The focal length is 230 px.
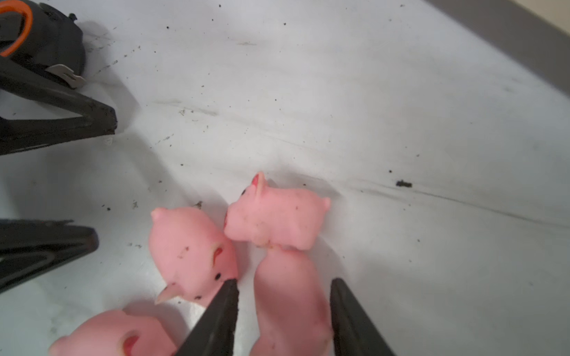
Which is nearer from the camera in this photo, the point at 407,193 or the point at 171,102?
the point at 407,193

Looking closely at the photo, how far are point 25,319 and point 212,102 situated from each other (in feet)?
0.49

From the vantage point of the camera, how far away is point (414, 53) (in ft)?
0.46

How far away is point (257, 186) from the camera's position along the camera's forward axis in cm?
10.5

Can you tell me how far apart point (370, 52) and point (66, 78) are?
194 mm

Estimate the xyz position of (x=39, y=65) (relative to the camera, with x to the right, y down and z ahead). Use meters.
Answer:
(-0.146, -0.063, 0.131)

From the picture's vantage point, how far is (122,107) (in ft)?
0.49

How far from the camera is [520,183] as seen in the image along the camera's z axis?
0.12 metres

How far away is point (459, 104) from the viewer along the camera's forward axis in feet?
0.43

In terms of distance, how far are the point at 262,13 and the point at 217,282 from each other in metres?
0.16

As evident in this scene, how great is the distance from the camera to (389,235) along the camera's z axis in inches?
4.81

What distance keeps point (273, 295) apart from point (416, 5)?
0.605 feet

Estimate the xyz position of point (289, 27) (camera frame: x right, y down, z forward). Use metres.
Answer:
(0.003, -0.096, 0.151)

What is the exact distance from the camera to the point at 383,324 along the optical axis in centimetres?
11.5

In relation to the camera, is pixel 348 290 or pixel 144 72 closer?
pixel 348 290

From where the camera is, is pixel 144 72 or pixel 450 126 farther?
pixel 144 72

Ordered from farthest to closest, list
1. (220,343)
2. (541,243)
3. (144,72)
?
(144,72)
(541,243)
(220,343)

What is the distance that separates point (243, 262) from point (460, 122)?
0.461 feet

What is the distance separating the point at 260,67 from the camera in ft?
0.48

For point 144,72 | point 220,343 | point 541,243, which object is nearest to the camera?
point 220,343

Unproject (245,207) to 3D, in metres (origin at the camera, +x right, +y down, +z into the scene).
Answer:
(-0.018, 0.012, 0.104)

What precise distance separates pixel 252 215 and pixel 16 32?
17.4 centimetres

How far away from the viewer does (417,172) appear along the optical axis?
127 mm
